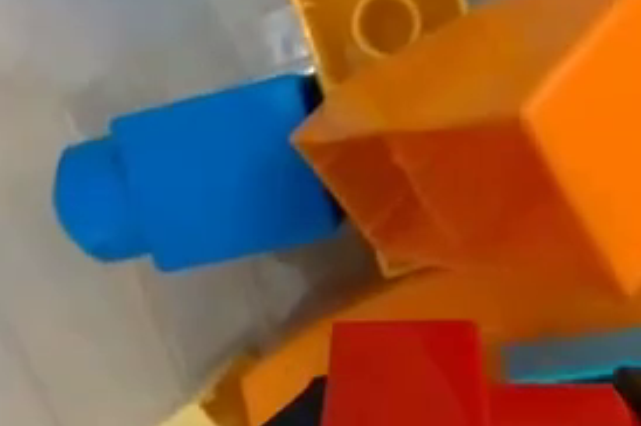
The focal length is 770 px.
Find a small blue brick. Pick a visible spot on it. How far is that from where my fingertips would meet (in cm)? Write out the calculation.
Where the fingertips would meet: pixel (496, 417), depth ≈ 10.9 cm
Small blue brick: pixel (195, 193), depth ≈ 14.7 cm
Forward = object depth - fingertip depth = 14.7 - 10.9 = 3.8 cm
Right of the fingertips ≈ -5.4 cm
Down from the fingertips ≈ -3.7 cm
Distance = √(forward² + right² + down²) = √(3.8² + (-5.4)² + (-3.7)²) = 7.6 cm
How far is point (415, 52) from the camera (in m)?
0.128
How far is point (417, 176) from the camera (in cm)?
11.1
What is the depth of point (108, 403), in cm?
20.0
